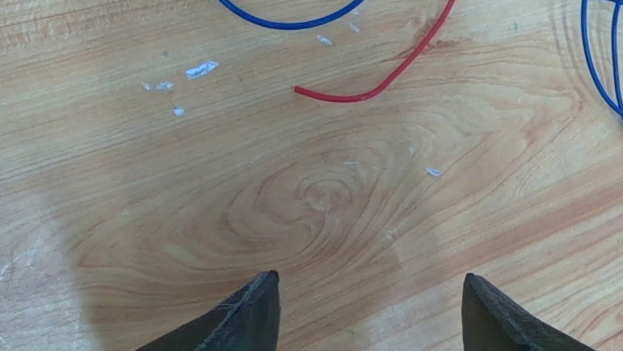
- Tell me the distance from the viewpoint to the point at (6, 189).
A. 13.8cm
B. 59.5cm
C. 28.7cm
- A
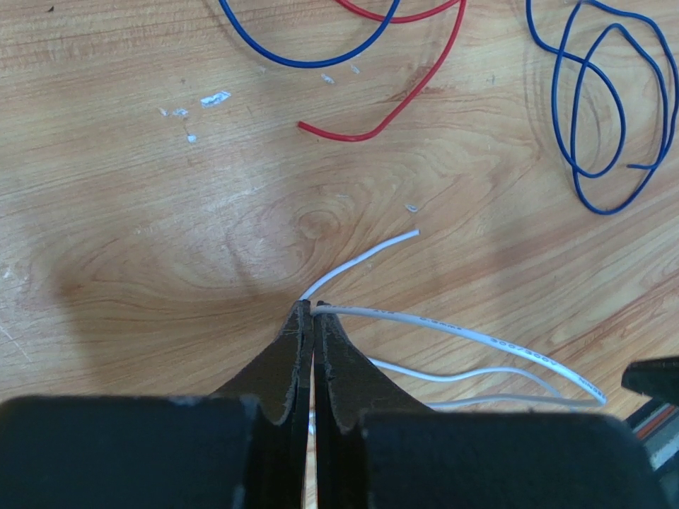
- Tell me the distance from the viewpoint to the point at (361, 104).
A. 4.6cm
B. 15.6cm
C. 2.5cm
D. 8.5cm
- B
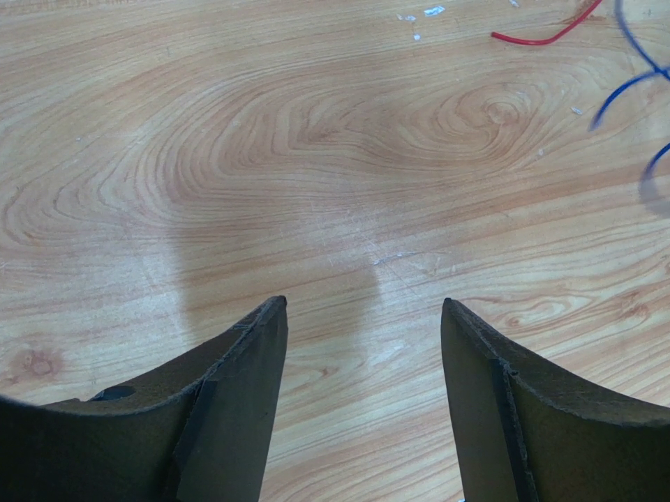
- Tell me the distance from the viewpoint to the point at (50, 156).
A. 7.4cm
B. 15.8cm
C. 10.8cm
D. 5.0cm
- B
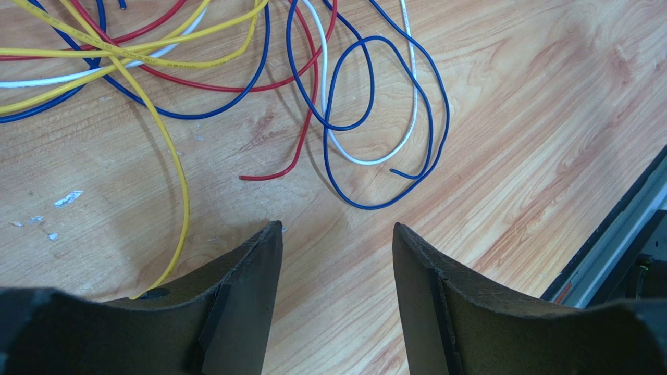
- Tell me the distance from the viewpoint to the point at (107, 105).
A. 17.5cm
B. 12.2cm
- B
